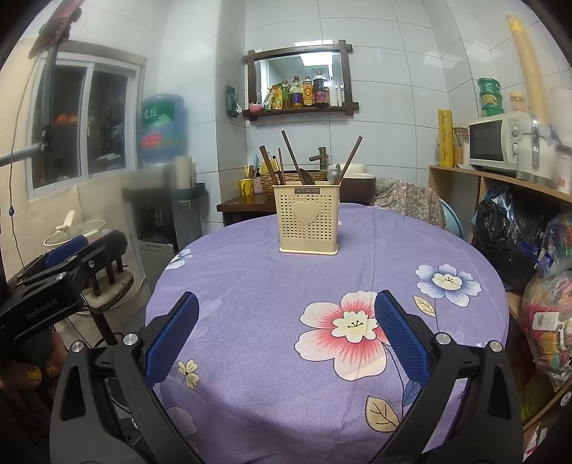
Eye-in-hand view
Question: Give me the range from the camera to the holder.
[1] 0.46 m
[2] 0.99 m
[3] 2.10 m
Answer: [1] 0.46 m

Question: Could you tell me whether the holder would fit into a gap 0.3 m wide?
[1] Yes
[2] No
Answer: [1] Yes

